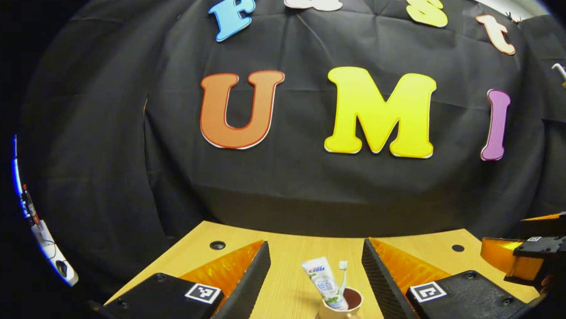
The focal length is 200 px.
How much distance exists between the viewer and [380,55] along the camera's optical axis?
1.561 ft

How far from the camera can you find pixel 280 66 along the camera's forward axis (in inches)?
21.95

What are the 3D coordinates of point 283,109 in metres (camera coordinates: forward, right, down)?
(0.566, -0.001, -0.166)

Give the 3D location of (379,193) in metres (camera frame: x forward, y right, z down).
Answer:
(0.527, 0.280, 0.114)

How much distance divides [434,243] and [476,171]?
0.321 metres

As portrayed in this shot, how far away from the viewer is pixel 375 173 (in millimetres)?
523

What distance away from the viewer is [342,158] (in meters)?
0.543

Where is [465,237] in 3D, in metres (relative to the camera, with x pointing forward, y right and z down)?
(0.440, 0.644, 0.331)

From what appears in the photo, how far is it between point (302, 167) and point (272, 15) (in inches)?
24.57

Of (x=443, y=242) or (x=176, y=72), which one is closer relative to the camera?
(x=443, y=242)

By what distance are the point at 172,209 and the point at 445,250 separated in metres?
0.999

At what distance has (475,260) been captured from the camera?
12.15 inches

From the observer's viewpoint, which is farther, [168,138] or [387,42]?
[168,138]

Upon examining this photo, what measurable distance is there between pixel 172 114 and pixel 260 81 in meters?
0.340

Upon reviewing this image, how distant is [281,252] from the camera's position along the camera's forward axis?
1.699ft

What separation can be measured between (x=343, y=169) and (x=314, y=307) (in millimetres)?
416

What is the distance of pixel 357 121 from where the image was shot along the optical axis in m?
0.522

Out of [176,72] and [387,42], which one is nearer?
[387,42]

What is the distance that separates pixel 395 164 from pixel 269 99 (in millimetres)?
429

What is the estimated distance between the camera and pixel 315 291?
1.159 feet

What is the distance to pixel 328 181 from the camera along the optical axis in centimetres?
55.8
